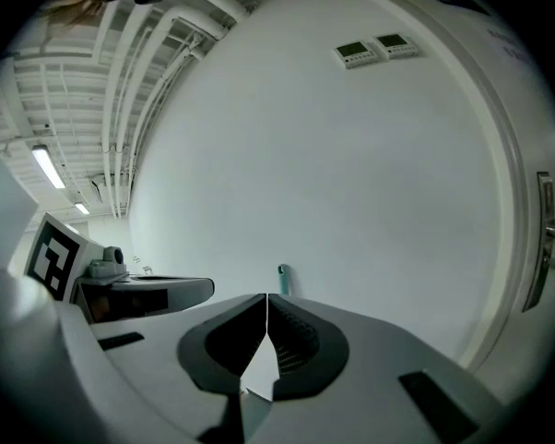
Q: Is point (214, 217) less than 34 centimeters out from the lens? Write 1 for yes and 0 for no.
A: 0
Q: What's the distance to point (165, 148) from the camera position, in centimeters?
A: 75.6 centimeters
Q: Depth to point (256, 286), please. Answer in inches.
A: 15.9 inches
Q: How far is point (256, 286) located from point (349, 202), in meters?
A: 0.347 meters
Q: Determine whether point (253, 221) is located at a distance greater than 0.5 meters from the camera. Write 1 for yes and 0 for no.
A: 0
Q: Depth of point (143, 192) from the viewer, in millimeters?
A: 1203 millimeters
